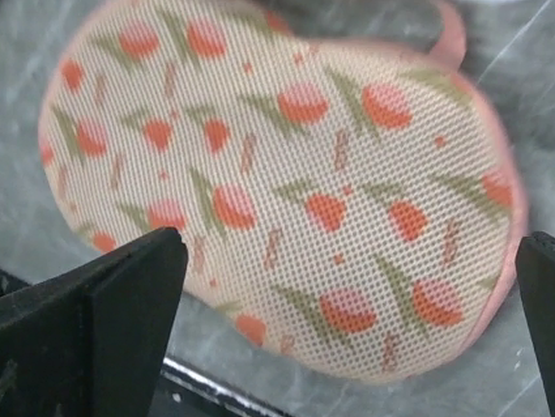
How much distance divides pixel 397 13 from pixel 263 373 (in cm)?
23.6

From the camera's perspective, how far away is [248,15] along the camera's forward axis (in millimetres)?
329

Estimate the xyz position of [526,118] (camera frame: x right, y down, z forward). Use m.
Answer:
(0.138, -0.050, 0.295)

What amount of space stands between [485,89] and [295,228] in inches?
5.22

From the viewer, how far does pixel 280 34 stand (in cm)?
32.0

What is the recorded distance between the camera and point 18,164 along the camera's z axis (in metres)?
0.46

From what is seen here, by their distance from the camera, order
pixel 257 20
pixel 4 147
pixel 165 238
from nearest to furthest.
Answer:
pixel 165 238, pixel 257 20, pixel 4 147

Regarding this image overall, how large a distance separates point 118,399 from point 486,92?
0.26m

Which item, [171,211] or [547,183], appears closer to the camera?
[547,183]

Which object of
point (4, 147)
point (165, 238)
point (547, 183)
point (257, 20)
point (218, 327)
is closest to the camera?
point (165, 238)

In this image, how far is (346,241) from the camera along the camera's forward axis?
299mm

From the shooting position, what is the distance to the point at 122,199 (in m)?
0.36

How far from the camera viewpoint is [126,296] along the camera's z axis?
122 millimetres

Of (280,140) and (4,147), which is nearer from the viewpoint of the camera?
(280,140)

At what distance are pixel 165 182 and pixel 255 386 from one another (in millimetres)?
137

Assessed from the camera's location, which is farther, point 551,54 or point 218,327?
point 218,327

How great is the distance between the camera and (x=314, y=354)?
29.5cm

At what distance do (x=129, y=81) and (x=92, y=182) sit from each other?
2.66 inches

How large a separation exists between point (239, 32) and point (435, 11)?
116mm

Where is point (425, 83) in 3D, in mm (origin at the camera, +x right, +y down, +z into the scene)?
(75, -64, 278)

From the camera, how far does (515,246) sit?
10.64 inches

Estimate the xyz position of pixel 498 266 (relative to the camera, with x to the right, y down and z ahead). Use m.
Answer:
(0.110, 0.029, 0.272)

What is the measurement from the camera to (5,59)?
1.553 ft
